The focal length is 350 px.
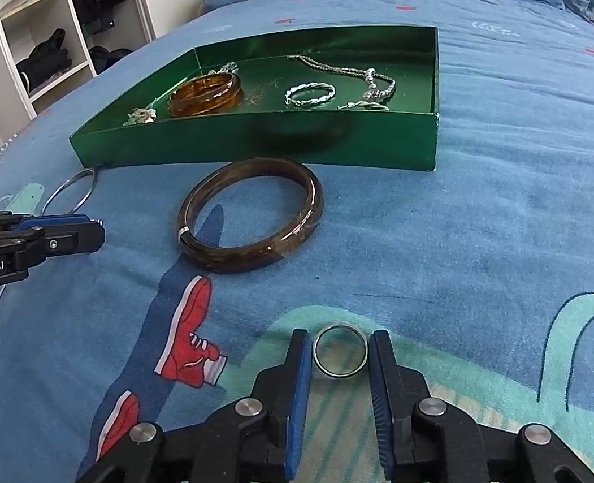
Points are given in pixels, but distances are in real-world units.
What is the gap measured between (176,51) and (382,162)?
23.73 inches

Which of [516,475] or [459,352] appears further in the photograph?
[459,352]

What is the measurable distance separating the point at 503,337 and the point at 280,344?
84mm

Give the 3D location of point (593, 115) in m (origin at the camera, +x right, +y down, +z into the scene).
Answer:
(0.246, -0.111, 0.201)

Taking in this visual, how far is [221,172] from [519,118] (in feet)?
0.696

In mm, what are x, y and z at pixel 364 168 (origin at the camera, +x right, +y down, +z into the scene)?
(37, -41, 188)

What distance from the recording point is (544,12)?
2.065 feet

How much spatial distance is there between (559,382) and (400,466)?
0.250 feet

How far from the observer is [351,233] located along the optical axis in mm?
158

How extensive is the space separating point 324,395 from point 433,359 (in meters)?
0.040

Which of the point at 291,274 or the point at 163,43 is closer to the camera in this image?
the point at 291,274

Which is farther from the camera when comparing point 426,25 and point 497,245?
point 426,25

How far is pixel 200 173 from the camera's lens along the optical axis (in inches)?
8.59

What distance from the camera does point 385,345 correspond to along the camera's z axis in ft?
0.345

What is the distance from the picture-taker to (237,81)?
30.2 cm

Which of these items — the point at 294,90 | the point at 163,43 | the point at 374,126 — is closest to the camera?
the point at 374,126

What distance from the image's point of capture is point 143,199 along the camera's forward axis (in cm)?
21.7

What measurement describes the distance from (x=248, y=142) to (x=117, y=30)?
1.758 metres

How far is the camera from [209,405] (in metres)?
0.119

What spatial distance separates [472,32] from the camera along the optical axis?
40.9cm

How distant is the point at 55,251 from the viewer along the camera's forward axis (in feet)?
0.542

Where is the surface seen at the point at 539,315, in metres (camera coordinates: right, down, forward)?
(0.092, 0.029, 0.108)

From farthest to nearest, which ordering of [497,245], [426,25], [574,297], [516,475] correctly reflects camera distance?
[426,25] → [497,245] → [574,297] → [516,475]
